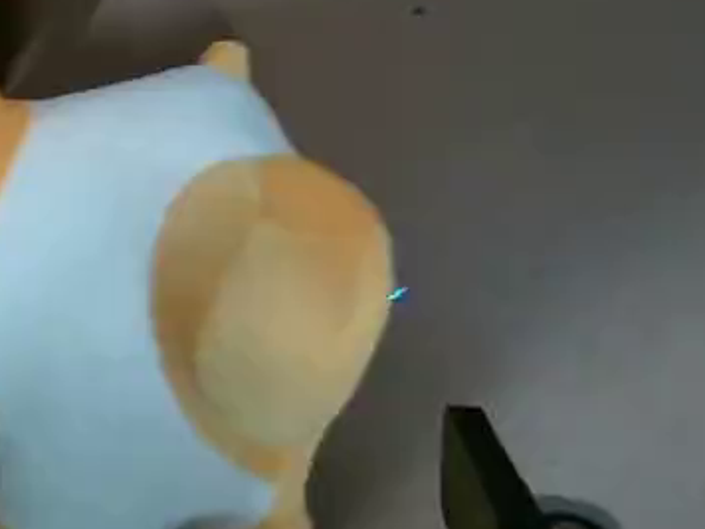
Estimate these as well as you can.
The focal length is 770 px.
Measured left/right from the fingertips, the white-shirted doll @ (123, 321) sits 1.0 inches to the left.
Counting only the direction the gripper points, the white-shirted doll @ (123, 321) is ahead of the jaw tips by 1.3 inches.
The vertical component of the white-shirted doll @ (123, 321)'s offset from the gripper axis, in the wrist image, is 0.4 inches up.
